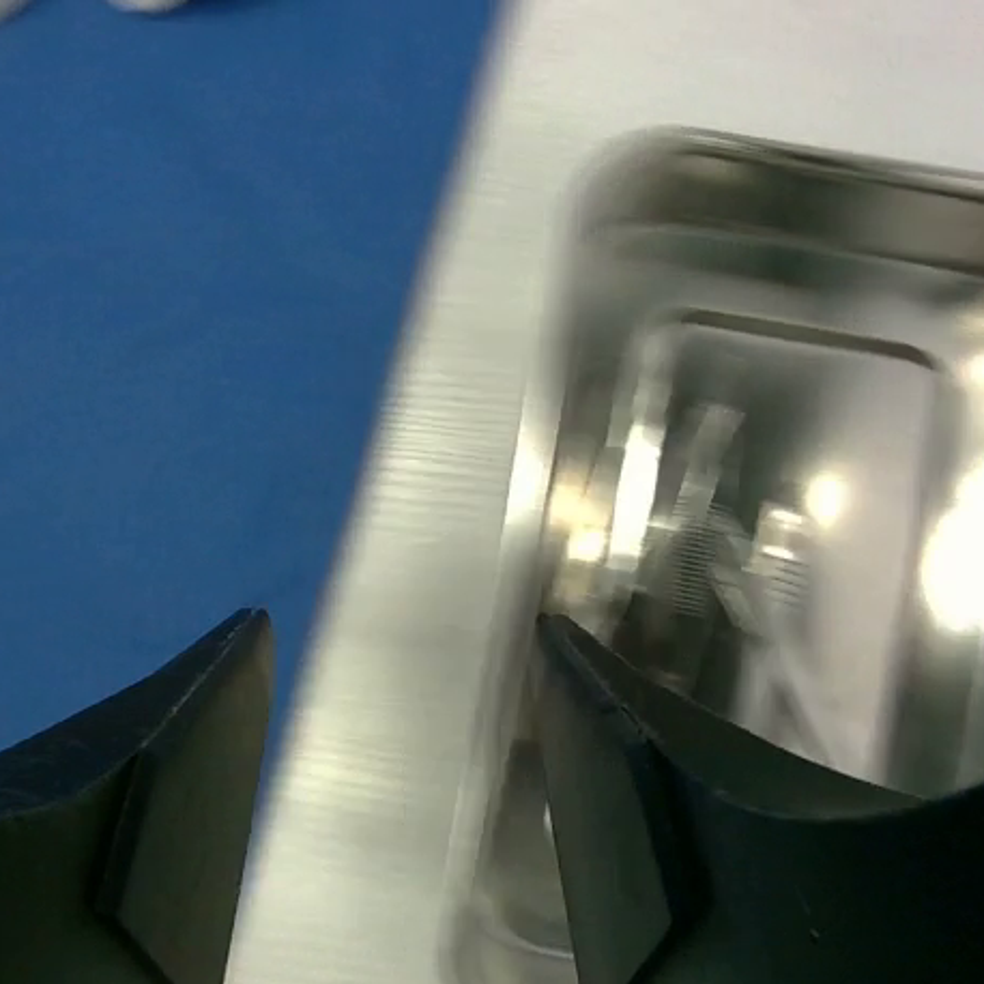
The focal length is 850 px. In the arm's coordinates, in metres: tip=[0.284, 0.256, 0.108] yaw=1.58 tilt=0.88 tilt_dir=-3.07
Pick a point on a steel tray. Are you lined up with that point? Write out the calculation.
Steel tray: at (793, 495)
Where the gripper would land, going straight down: (416, 581)
Error right in the image ≈ 0.110 m
Error up in the image ≈ 0.026 m
Image right, in the arm's axes = (cos(yaw), sin(yaw)) = (cos(1.58), sin(1.58)) = (-0.009, 1.000)
Image up, in the arm's axes = (-sin(yaw), cos(yaw)) = (-1.000, -0.009)
Move = error right × image right + error up × image up = 0.110 × (-0.009, 1.000) + 0.026 × (-1.000, -0.009) = (-0.027, 0.110) m
Target = tip + move = (0.284, 0.256) + (-0.027, 0.110) = (0.257, 0.366) m
Distance to move = √((-0.027)² + 0.110²) = 0.113 m
Lined up (within 0.02 m)? 0.113 ≥ 0.02, so no
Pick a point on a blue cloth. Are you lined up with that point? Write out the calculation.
Blue cloth: at (44, 366)
Where the gripper would land, going straight down: (416, 581)
Error right in the image ≈ -0.114 m
Error up in the image ≈ 0.064 m
Image right, in the arm's axes = (cos(yaw), sin(yaw)) = (cos(1.58), sin(1.58)) = (-0.009, 1.000)
Image up, in the arm's axes = (-sin(yaw), cos(yaw)) = (-1.000, -0.009)
Move = error right × image right + error up × image up = -0.114 × (-0.009, 1.000) + 0.064 × (-1.000, -0.009) = (-0.063, -0.115) m
Target = tip + move = (0.284, 0.256) + (-0.063, -0.115) = (0.221, 0.141) m
Distance to move = √((-0.063)² + (-0.115)²) = 0.131 m
Lined up (within 0.02 m)? 0.131 ≥ 0.02, so no
